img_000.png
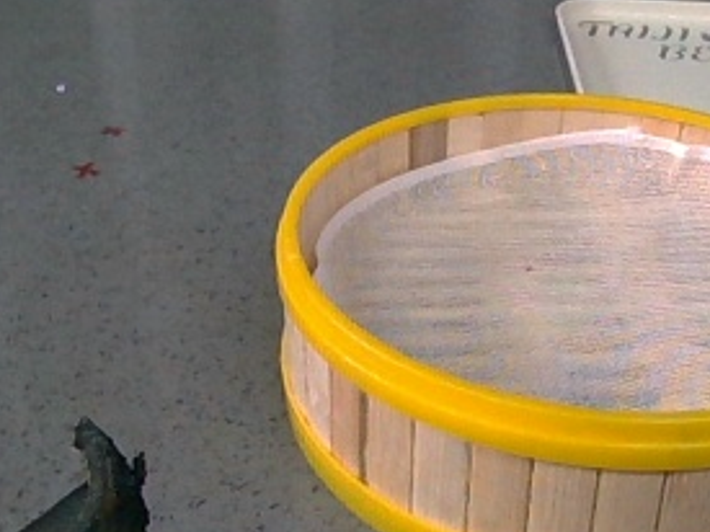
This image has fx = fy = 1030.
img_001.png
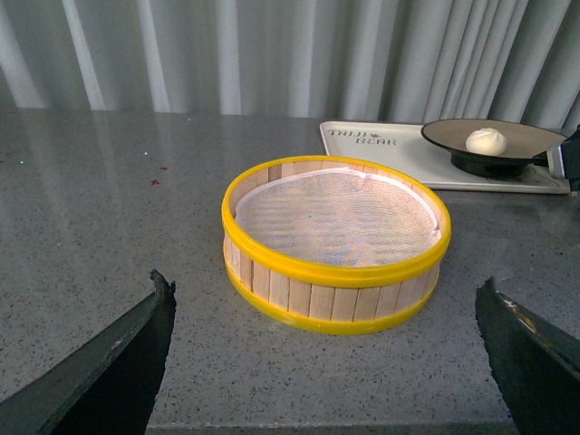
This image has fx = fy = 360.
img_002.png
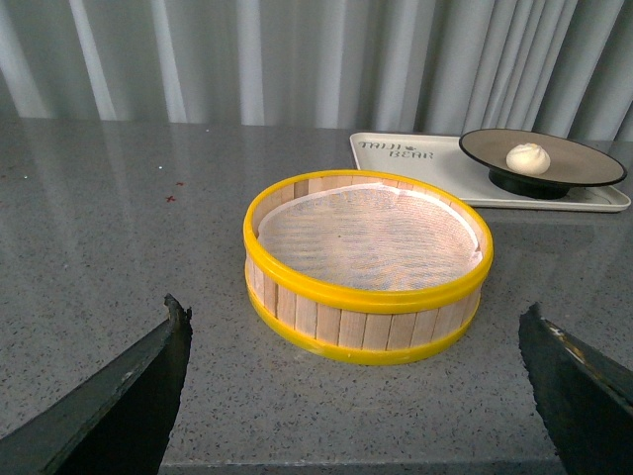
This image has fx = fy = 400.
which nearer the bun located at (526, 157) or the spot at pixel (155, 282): the spot at pixel (155, 282)
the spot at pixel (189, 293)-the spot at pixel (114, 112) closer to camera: the spot at pixel (189, 293)
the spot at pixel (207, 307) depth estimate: 34cm
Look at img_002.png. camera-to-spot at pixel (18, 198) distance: 50cm
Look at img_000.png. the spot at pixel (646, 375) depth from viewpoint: 33cm
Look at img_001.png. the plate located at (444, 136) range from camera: 61cm
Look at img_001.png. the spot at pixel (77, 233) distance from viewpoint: 40cm
